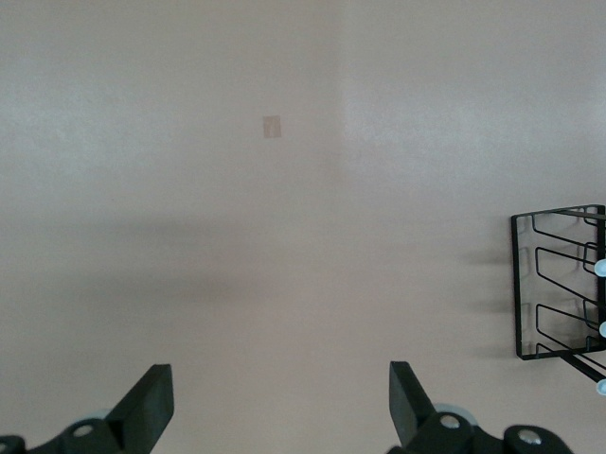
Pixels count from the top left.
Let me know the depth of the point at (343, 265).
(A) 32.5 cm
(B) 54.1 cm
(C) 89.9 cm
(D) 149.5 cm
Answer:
B
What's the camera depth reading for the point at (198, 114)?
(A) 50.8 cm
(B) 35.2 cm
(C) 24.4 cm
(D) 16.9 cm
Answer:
A
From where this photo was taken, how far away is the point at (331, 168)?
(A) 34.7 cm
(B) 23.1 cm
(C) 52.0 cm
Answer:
C
